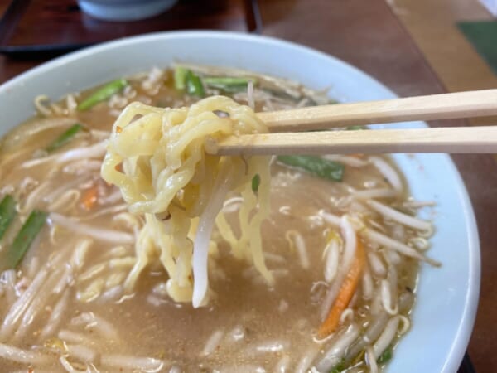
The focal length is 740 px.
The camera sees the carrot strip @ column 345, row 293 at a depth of 27.5 cm.
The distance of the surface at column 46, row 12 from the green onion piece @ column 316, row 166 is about 20.1 cm.
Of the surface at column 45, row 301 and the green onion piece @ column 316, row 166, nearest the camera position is the surface at column 45, row 301.
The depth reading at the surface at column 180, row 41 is 37.6 cm.
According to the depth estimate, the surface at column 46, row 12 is 42.9 cm from the camera.
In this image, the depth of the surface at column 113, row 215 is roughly 30.9 cm.
